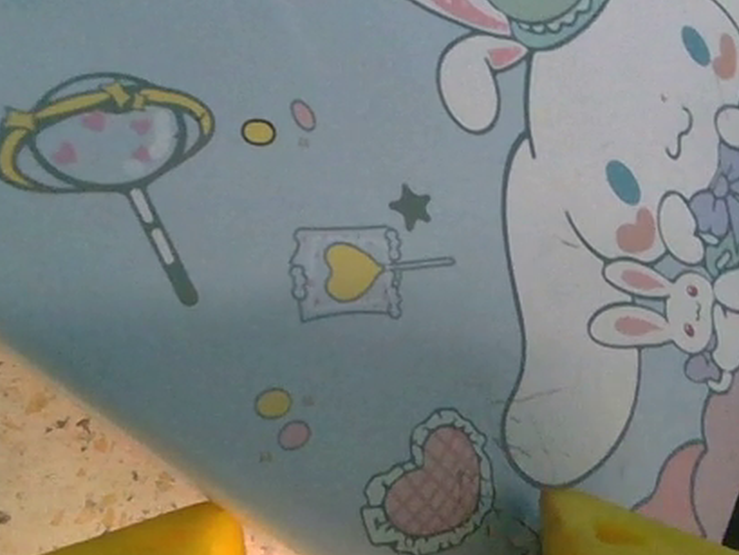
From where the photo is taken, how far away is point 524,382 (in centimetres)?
9.9

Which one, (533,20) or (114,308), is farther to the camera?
(533,20)

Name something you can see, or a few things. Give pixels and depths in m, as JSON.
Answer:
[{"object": "tin", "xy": [338, 120], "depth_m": 0.094}]

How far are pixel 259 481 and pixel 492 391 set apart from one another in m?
0.034

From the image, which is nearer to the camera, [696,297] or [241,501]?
[241,501]

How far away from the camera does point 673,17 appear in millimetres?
119

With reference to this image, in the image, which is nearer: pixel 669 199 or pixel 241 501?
pixel 241 501

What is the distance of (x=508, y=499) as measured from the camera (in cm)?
9.5

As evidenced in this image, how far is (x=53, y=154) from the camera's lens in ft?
0.259

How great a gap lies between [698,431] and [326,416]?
6.2cm

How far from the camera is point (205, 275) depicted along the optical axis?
3.29 inches

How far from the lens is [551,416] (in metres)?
0.099

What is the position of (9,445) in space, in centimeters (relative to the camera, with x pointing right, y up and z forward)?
(-6.6, -3.1, 12.9)

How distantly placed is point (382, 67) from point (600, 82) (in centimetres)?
3.8

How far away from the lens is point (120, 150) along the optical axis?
0.269ft

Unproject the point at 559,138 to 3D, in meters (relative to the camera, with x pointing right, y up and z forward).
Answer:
(0.029, 0.021, 0.107)

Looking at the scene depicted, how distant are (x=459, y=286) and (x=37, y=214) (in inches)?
2.10

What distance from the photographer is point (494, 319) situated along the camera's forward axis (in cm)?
9.8
